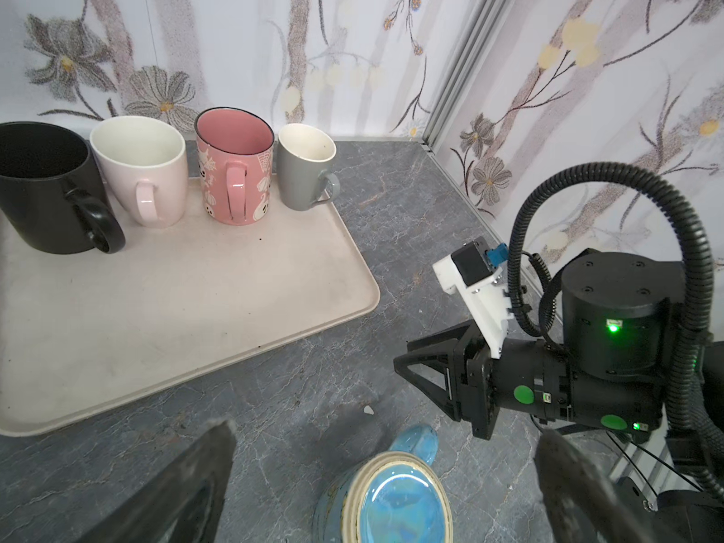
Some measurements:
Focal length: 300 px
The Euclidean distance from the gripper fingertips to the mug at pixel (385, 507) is 15 cm.
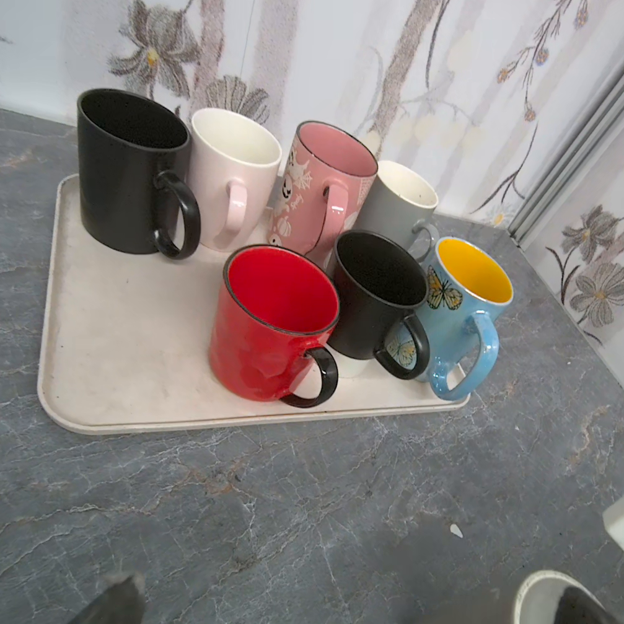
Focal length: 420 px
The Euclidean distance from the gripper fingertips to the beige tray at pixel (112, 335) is 30 cm.
